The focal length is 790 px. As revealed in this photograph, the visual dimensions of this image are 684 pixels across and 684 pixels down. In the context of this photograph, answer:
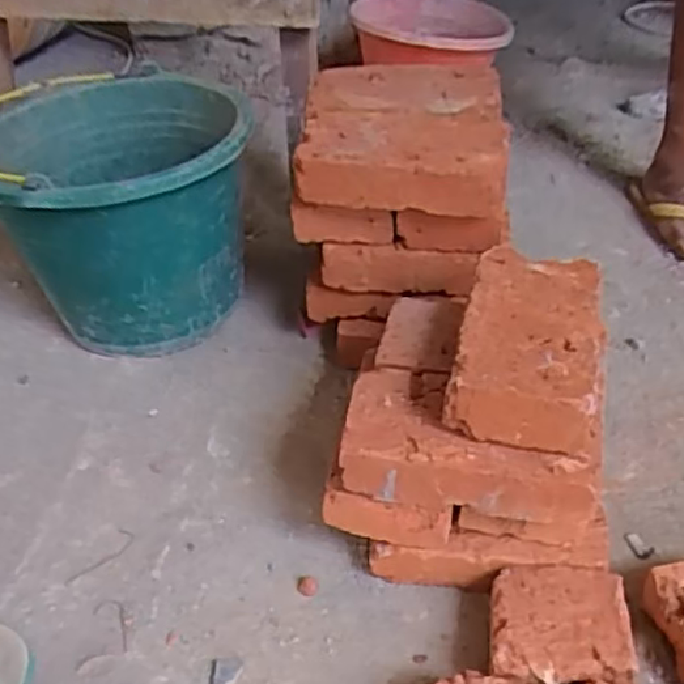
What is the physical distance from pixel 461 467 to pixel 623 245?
1.781ft

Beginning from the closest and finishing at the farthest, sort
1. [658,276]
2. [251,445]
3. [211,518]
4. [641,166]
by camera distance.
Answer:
[211,518] < [251,445] < [658,276] < [641,166]

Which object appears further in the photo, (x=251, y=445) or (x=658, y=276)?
(x=658, y=276)

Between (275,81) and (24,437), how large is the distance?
831 mm

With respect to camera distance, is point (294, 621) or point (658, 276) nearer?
point (294, 621)

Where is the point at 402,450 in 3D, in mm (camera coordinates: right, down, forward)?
(44, 80, 571)

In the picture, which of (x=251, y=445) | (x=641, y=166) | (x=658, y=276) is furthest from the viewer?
(x=641, y=166)

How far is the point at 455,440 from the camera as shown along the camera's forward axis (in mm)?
572

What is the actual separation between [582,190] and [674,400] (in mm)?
413

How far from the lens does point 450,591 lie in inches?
25.41

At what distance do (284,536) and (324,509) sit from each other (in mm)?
92

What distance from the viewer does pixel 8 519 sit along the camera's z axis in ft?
2.34

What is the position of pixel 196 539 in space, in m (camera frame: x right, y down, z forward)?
(-0.130, 0.177, 0.693)

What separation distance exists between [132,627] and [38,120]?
1.963 feet

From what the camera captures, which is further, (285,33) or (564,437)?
(285,33)

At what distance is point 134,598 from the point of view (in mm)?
643

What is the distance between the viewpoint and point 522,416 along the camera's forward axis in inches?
21.23

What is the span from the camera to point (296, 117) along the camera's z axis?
40.37 inches

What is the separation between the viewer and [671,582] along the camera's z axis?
58.6 centimetres

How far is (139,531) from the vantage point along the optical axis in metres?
0.69

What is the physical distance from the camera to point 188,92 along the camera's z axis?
902mm

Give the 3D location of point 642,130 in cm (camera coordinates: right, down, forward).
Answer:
(43.5, -30.3, 117.6)

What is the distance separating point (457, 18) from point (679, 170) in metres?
0.44
